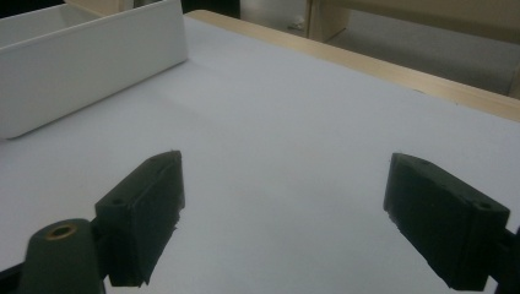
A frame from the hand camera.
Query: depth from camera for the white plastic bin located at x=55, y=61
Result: 28.6 centimeters
